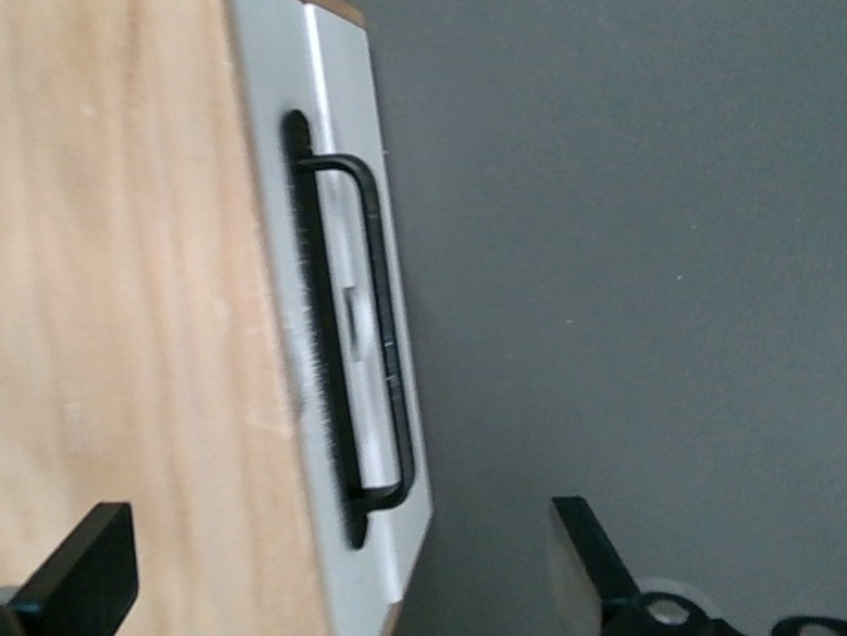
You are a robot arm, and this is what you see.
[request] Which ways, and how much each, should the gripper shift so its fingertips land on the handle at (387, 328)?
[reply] Right 1.0 cm / up 2.6 cm / forward 15.1 cm
